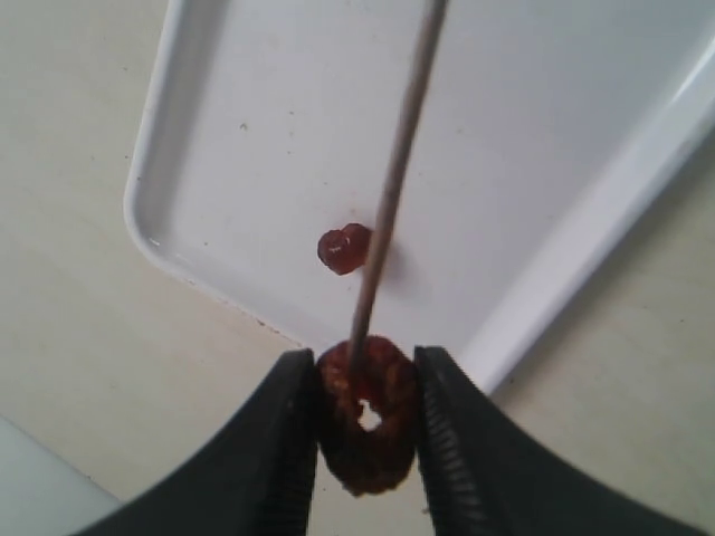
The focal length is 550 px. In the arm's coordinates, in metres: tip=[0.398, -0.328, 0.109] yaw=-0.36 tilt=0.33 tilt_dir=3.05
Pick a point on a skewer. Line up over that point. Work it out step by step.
Skewer: pixel (399, 168)
Where the gripper would land: (363, 389)
Error right in the picture ≈ -0.022 m (as if seen from straight overhead; perspective puts the point's pixel right of the landing spot)
Error up in the picture ≈ 0.013 m
Picture right, in the arm's axes = (cos(yaw), sin(yaw)) = (cos(-0.36), sin(-0.36)) = (0.936, -0.352)
Picture up, in the arm's axes = (-sin(yaw), cos(yaw)) = (0.352, 0.936)
Move = error right · picture right + error up · picture up = -0.022 · (0.936, -0.352) + 0.013 · (0.352, 0.936) = (-0.016, 0.020) m
New position = tip + move = (0.398, -0.328) + (-0.016, 0.020) = (0.382, -0.308) m
Length of the move = √((-0.016)² + 0.020²) = 0.026 m
Lined up before the move (within 0.02 m)? 0.026 ≥ 0.02, so no
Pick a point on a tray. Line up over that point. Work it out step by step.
Tray: pixel (525, 134)
Where the gripper would land: (363, 389)
Error right in the picture ≈ 0.024 m
Error up in the picture ≈ 0.029 m
Picture right, in the arm's axes = (cos(yaw), sin(yaw)) = (cos(-0.36), sin(-0.36)) = (0.936, -0.352)
Picture up, in the arm's axes = (-sin(yaw), cos(yaw)) = (0.352, 0.936)
Move = error right · picture right + error up · picture up = 0.024 · (0.936, -0.352) + 0.029 · (0.352, 0.936) = (0.033, 0.019) m
New position = tip + move = (0.398, -0.328) + (0.033, 0.019) = (0.431, -0.309) m
Length of the move = √(0.033² + 0.019²) = 0.038 m
Lined up before the move (within 0.02 m)? 0.038 ≥ 0.02, so no
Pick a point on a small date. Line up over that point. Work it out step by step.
Small date: pixel (343, 249)
Where the gripper would land: (363, 389)
Error right in the picture ≈ -0.041 m
Error up in the picture ≈ -0.020 m (as if seen from straight overhead; perspective puts the point's pixel above the landing spot)
Picture right, in the arm's axes = (cos(yaw), sin(yaw)) = (cos(-0.36), sin(-0.36)) = (0.936, -0.352)
Picture up, in the arm's axes = (-sin(yaw), cos(yaw)) = (0.352, 0.936)
Move = error right · picture right + error up · picture up = -0.041 · (0.936, -0.352) + (-0.020) · (0.352, 0.936) = (-0.045, -0.004) m
New position = tip + move = (0.398, -0.328) + (-0.045, -0.004) = (0.353, -0.332) m
Length of the move = √((-0.045)² + (-0.004)²) = 0.045 m
Lined up before the move (within 0.02 m)? 0.045 ≥ 0.02, so no
